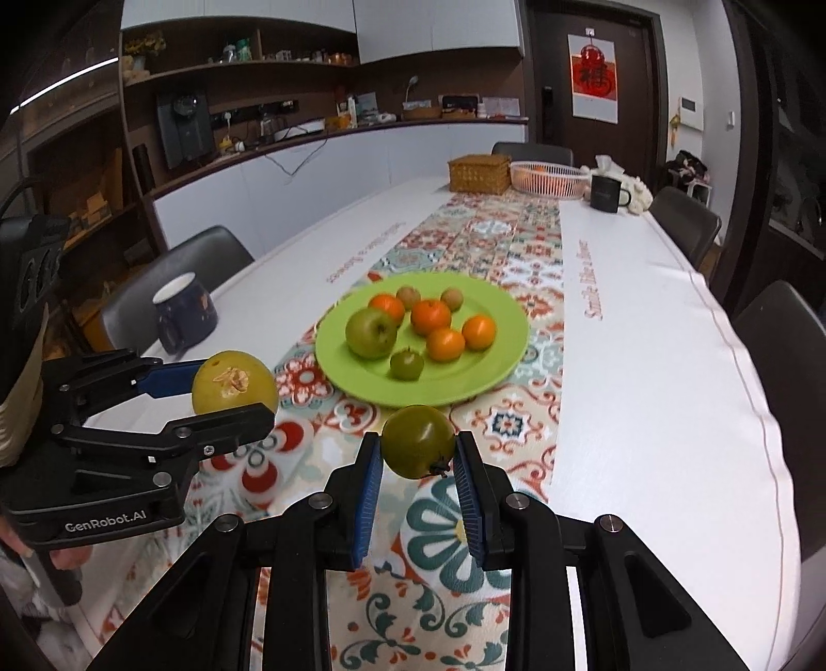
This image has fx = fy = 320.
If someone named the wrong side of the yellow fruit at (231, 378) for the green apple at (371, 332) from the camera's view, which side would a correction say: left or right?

Right.

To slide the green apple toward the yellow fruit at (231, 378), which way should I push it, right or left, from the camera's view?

Left.

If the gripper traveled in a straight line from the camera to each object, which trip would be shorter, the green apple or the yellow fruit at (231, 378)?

The yellow fruit.

